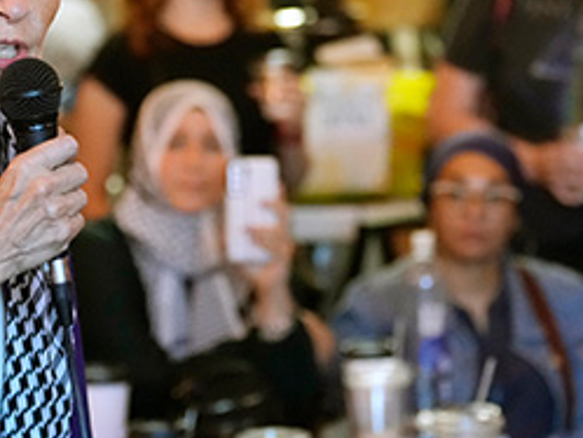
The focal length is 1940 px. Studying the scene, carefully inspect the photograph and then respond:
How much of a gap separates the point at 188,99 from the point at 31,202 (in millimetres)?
2433

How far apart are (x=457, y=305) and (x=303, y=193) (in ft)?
4.45

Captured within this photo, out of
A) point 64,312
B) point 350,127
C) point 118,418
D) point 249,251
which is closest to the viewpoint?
point 64,312

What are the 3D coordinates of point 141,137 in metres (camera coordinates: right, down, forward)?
(-0.31, -0.17, 4.03)

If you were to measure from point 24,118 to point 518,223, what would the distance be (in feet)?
8.34

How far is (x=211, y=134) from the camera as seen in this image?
13.1 ft

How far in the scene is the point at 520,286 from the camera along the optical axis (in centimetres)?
376

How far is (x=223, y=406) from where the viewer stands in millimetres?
3290

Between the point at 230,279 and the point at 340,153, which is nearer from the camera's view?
the point at 230,279

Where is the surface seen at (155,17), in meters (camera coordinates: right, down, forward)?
(-0.30, -0.45, 4.32)

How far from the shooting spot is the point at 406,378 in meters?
3.23

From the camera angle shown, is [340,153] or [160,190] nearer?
[160,190]

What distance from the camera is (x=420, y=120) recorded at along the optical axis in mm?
5188

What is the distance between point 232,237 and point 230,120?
1.36 feet

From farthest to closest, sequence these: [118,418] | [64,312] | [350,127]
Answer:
[350,127] > [118,418] > [64,312]

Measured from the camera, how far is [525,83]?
4.14 meters

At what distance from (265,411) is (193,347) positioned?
0.59 m

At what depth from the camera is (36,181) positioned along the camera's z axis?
5.17ft

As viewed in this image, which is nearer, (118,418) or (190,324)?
(118,418)

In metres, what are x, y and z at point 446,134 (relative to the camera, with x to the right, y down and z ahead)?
(0.33, -0.18, 4.20)

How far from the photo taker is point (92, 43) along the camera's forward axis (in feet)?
19.1

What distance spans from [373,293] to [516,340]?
328 mm

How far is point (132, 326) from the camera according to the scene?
3.81 metres
